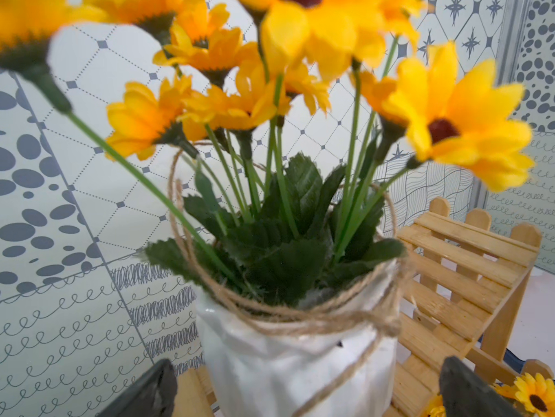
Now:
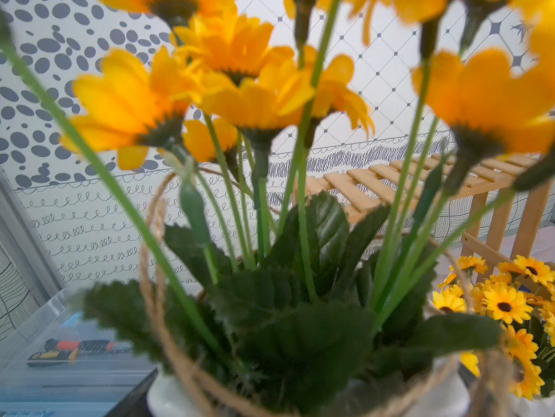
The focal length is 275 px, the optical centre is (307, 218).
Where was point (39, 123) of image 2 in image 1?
out of view
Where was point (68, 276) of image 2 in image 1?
out of view
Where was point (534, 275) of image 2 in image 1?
[543, 409]
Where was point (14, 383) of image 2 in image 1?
out of view
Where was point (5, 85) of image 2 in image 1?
out of view
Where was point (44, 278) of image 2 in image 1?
out of view
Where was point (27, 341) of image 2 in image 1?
out of view
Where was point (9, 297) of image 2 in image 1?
out of view
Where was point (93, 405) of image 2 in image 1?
out of view
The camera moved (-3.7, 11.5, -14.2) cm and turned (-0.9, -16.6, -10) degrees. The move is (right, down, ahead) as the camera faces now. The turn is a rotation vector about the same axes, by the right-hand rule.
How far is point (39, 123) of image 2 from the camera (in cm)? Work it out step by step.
In image 1: out of view, so can't triangulate
Depth by eye ≈ 40.6 cm
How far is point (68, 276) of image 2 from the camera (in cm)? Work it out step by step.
In image 1: out of view, so can't triangulate
Depth by eye ≈ 50.5 cm
